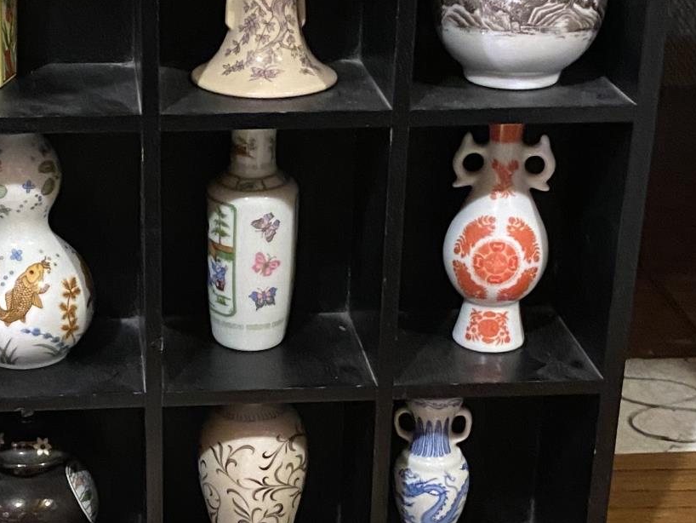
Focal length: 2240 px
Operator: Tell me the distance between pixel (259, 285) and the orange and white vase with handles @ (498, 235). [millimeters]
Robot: About 76 millimeters apart.
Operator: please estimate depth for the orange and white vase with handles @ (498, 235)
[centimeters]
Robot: 70.2 centimeters.
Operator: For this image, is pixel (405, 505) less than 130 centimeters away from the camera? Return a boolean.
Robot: True
